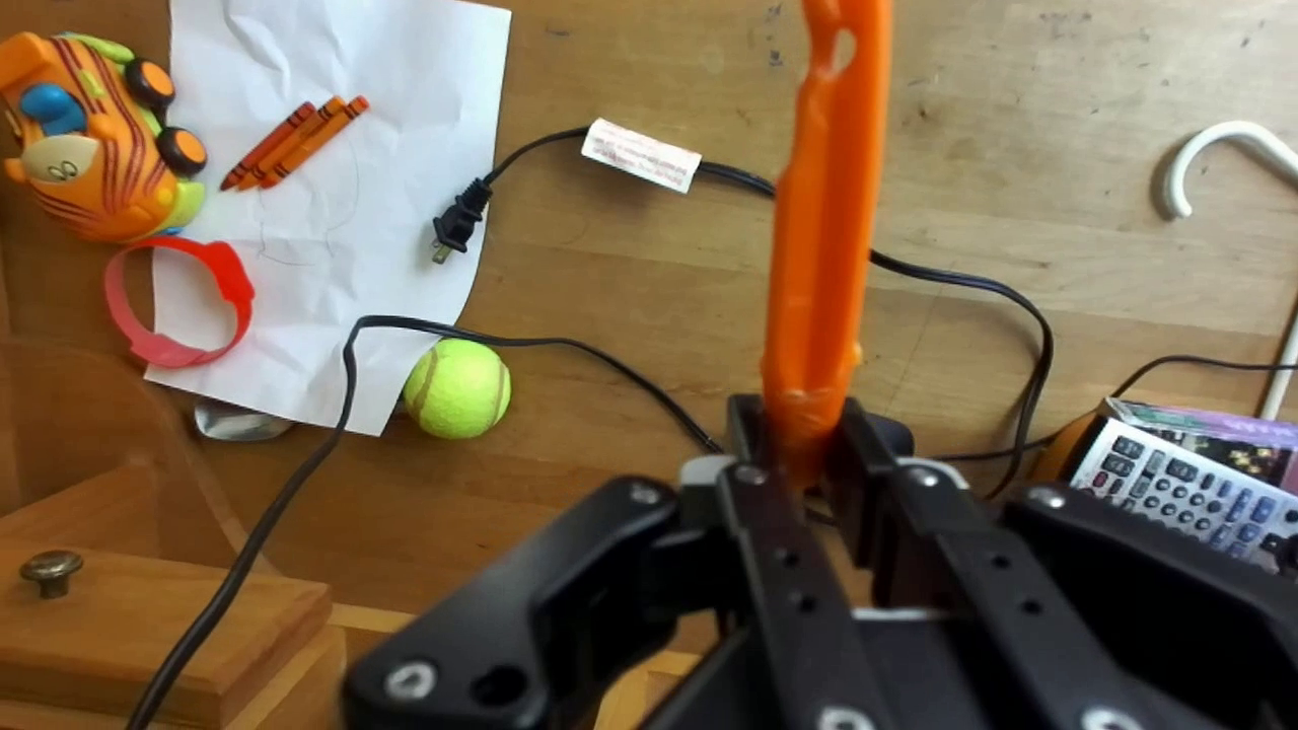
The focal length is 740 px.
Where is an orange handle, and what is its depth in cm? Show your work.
Location: (826, 191)
Edges: (775, 236), (869, 247)
Size in the image = sqrt((869 - 775)^2 + (247 - 236)^2) = 95 px
Actual size ≈ 1.7 cm
Depth = focal length * actual size / size in the image = 740 * 1.7 / 95 = 13.2 cm
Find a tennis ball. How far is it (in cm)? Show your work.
Location: (457, 383)
Edges: (436, 435), (481, 344)
Size in the image = sqrt((481 - 436)^2 + (435 - 344)^2) = 102 px
Actual size ≈ 6.1 cm
Depth = focal length * actual size / size in the image = 740 * 6.1 / 102 = 44.3 cm
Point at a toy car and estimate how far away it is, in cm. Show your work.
Location: (105, 163)
Edges: (103, 41), (103, 240)
Size in the image = 240 - 41 = 199 px
Actual size ≈ 11.7 cm
Depth = focal length * actual size / size in the image = 740 * 11.7 / 199 = 43.5 cm
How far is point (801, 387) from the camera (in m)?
0.147
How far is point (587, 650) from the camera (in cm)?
10.5
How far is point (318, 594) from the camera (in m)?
0.355
